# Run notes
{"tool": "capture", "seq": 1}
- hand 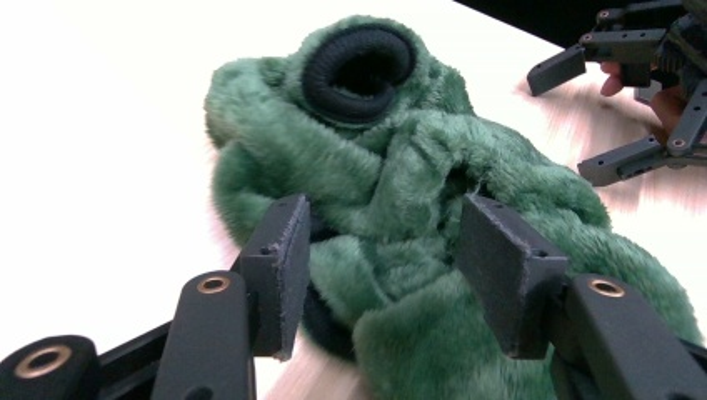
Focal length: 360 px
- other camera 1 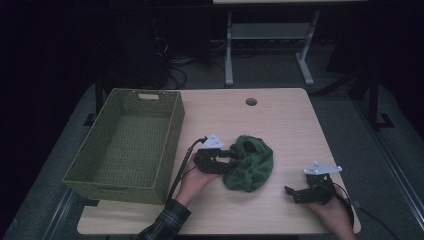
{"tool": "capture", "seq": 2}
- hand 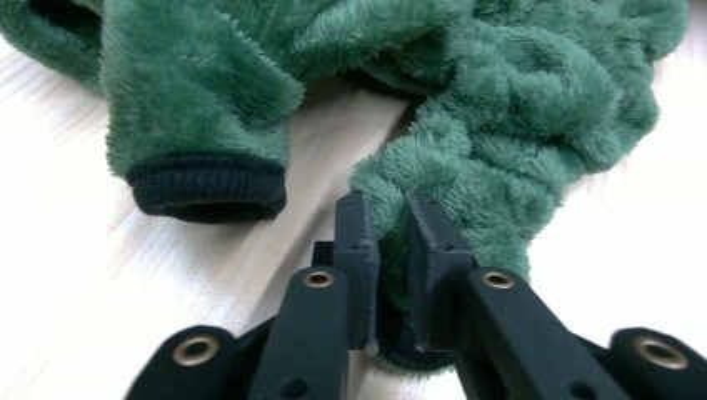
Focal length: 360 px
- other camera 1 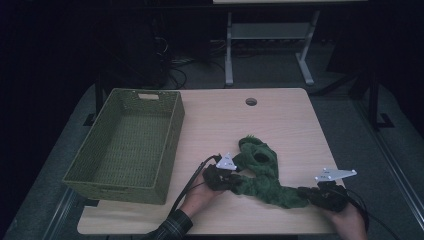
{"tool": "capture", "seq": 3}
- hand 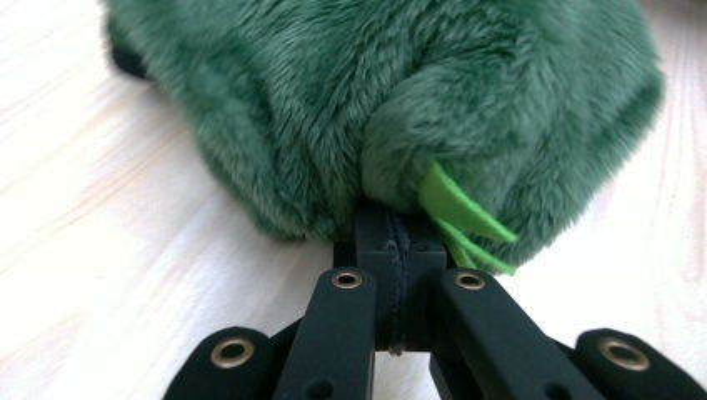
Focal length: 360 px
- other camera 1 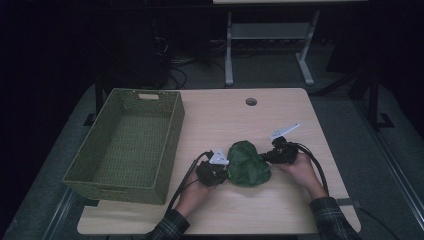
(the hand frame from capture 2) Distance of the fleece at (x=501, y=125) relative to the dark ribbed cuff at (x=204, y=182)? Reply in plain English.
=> The 3D distance between the dark ribbed cuff at (x=204, y=182) and the fleece at (x=501, y=125) comes to 8.7 cm.
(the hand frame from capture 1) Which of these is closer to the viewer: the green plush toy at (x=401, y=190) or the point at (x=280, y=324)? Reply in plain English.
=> Of the green plush toy at (x=401, y=190) and the point at (x=280, y=324), the shallower in depth is the point at (x=280, y=324).
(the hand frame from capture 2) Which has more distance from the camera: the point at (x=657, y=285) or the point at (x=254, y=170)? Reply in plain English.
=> Of the point at (x=254, y=170) and the point at (x=657, y=285), the one sitting further away is the point at (x=657, y=285).
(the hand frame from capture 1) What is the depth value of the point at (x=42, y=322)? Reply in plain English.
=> The point at (x=42, y=322) lies at roughly 13.7 cm from the camera.
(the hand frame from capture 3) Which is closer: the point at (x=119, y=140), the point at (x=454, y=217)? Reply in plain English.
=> Of the two, the point at (x=119, y=140) and the point at (x=454, y=217), the one nearest the camera is the point at (x=454, y=217).
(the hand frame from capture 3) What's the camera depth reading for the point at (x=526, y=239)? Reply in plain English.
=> The distance between the lens and the point at (x=526, y=239) is 8.5 cm.
